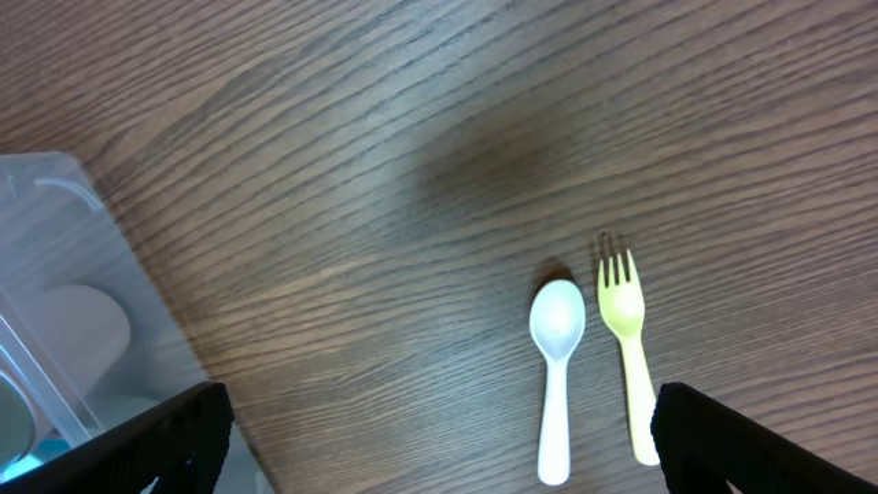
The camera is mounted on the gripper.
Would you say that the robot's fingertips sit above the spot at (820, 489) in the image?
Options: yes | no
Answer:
yes
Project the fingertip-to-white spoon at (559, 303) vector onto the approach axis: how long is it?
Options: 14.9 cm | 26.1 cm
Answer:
14.9 cm
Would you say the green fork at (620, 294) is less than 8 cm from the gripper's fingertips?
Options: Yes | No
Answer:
No
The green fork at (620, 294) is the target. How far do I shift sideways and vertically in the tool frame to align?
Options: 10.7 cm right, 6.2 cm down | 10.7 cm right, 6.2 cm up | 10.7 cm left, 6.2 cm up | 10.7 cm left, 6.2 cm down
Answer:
10.7 cm right, 6.2 cm down
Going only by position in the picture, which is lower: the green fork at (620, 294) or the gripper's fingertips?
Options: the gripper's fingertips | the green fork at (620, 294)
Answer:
the gripper's fingertips
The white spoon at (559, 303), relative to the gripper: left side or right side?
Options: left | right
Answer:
right
